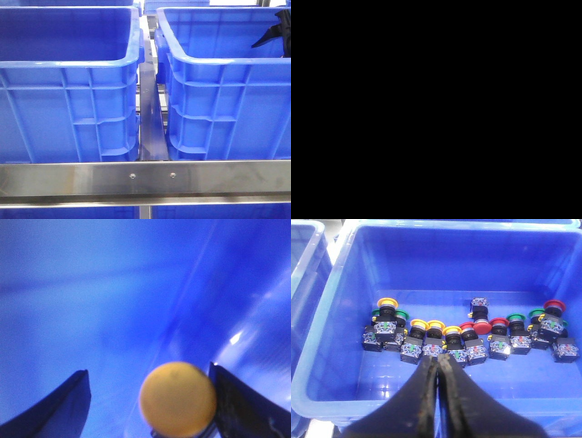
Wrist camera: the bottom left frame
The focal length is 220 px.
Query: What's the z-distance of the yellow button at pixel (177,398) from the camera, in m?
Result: Approximately 0.102 meters.
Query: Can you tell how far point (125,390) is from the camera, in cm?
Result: Approximately 21.5 centimeters.
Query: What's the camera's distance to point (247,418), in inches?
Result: Approximately 3.0 inches.
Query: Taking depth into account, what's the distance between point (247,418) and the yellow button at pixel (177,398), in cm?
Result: Approximately 3.2 centimeters.
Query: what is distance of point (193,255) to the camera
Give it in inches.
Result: Approximately 5.2 inches.
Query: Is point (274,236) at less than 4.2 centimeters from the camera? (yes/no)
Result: No.
